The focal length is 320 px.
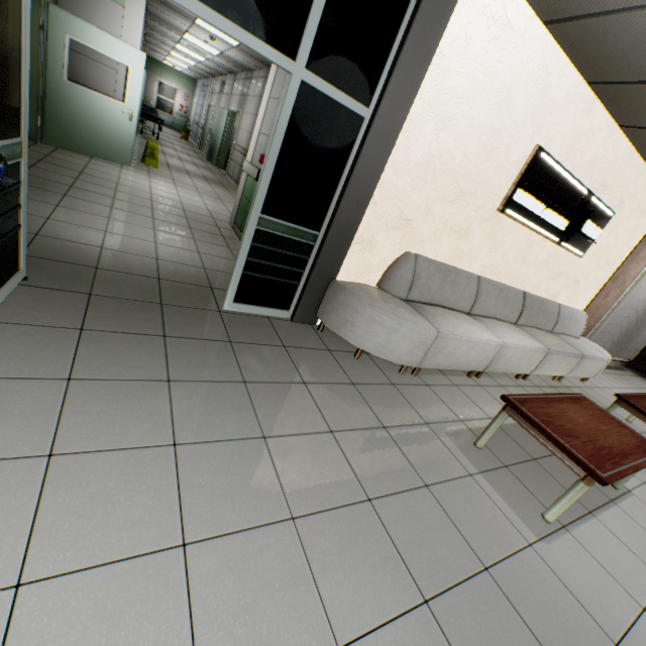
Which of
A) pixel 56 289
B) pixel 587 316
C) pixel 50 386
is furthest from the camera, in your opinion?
pixel 587 316

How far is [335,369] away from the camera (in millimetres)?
2955

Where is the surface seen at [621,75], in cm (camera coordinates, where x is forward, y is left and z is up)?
(303, -280, 233)

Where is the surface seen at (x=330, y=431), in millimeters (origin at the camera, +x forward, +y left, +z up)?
(2221, -52, -746)

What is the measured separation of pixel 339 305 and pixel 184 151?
1340 centimetres

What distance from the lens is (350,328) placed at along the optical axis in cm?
317

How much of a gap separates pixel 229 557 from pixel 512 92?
4.26m

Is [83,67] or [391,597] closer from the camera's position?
[391,597]

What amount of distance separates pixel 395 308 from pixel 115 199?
4.36 meters

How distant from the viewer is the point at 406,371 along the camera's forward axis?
137 inches

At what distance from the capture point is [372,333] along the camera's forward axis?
3098 millimetres

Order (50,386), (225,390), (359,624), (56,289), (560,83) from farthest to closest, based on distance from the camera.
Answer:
(560,83), (56,289), (225,390), (50,386), (359,624)

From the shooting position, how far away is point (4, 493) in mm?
1229

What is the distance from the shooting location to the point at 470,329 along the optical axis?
3607mm

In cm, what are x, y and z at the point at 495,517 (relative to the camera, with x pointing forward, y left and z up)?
(212, -113, -128)

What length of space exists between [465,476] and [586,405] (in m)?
1.77

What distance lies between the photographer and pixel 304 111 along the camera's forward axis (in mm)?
2518

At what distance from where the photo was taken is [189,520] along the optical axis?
1.40 meters

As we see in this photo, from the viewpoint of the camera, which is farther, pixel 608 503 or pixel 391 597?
pixel 608 503

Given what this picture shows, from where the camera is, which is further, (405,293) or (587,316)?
(587,316)

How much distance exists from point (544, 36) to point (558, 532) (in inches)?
163

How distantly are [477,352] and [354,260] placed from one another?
176 centimetres

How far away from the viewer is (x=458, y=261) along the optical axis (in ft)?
13.4
